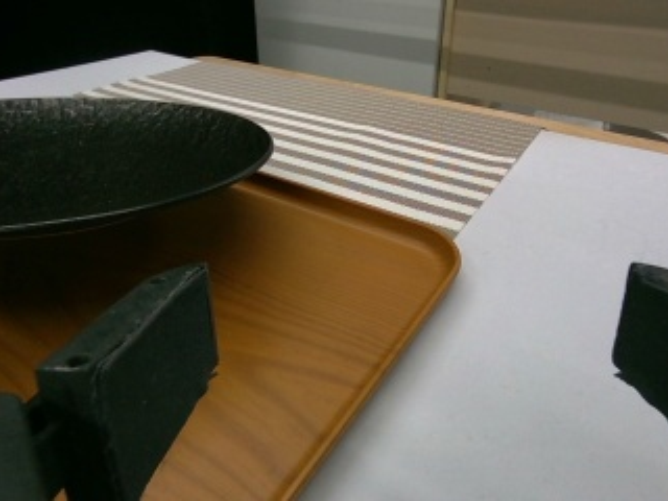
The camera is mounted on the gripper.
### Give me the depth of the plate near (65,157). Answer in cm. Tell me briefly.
Maybe 29.4 cm.

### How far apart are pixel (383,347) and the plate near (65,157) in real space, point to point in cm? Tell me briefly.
Estimated: 23.4 cm.

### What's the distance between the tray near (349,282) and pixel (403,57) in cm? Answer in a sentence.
I'd say 143.9 cm.

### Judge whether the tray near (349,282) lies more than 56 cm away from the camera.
No

